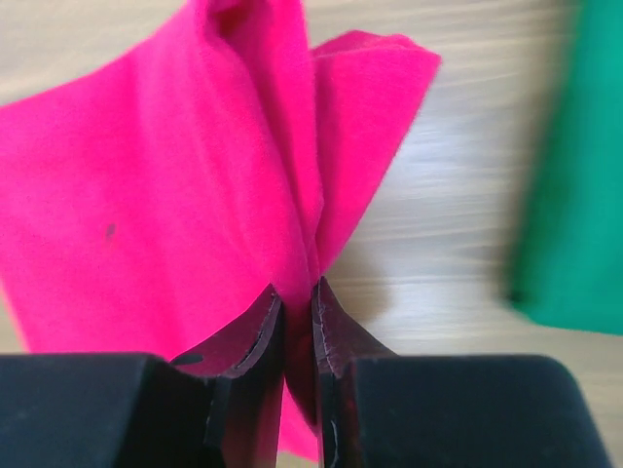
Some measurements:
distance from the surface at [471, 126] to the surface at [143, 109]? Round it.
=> A straight line from the surface at [471, 126] to the surface at [143, 109] would be 18 cm long.
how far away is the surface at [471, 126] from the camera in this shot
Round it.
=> The z-distance from the camera to the surface at [471, 126] is 22 cm.
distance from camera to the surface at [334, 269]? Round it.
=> In this image, the depth of the surface at [334, 269] is roughly 24 cm.
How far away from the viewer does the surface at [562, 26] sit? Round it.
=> The surface at [562, 26] has a depth from the camera of 21 cm.
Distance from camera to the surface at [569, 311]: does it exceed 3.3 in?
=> yes
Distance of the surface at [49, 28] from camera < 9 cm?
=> no
